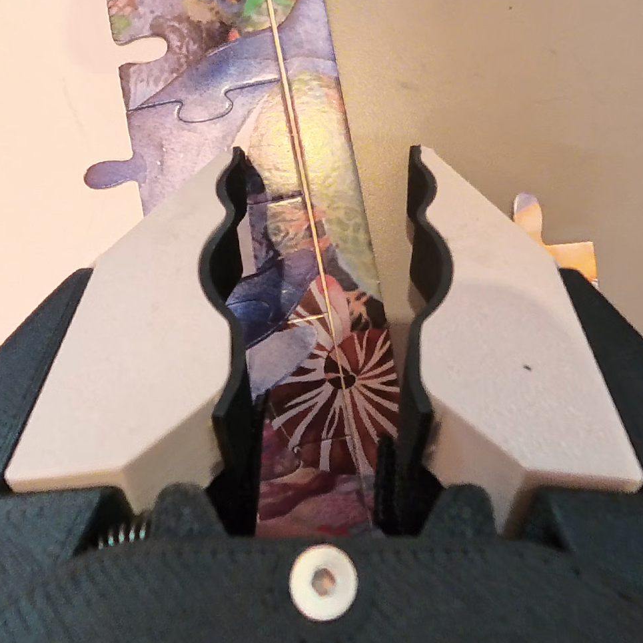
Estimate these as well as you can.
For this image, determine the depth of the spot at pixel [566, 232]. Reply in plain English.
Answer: It's roughly 0.148 metres from the lens.
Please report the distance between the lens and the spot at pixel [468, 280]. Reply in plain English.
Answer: The spot at pixel [468, 280] sits about 0.090 metres away.
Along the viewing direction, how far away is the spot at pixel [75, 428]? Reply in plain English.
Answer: The depth is 0.071 metres.
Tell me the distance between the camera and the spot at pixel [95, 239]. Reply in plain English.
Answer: It's 0.154 metres away.
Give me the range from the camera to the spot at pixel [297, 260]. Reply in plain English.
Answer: Maybe 0.153 metres.
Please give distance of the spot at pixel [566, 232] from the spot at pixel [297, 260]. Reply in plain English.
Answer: Approximately 0.077 metres.
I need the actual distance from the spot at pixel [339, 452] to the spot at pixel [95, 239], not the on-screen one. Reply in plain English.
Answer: My estimate is 0.092 metres.
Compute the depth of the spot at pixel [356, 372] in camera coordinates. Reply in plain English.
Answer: Its depth is about 0.156 metres.
